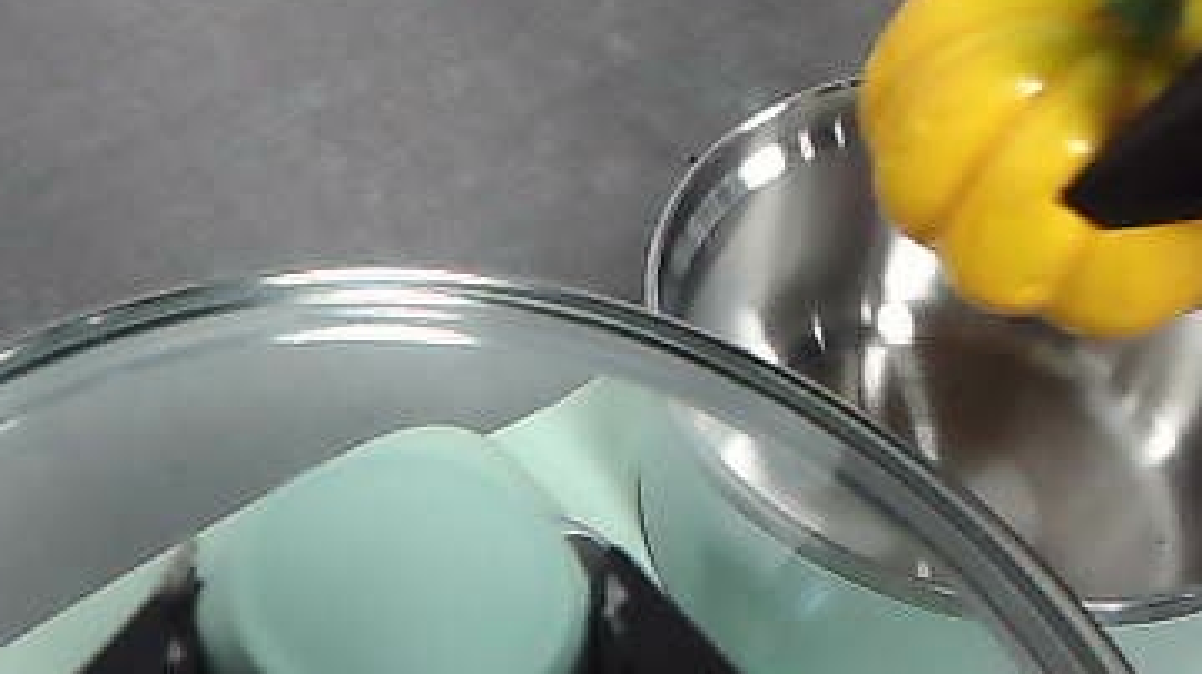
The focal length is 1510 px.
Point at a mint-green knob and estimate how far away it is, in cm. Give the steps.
Position in the image: (392, 612)
Endpoints: (211, 672), (585, 603)
Size in the image = √((585 − 211)² + (672 − 603)²) = 380 px
Actual size ≈ 2.6 cm
Depth = focal length × actual size ÷ size in the image = 1510 × 2.6 ÷ 380 = 10.3 cm
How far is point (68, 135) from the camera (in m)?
0.62
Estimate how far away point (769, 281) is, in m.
0.39
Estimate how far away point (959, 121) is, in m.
0.27
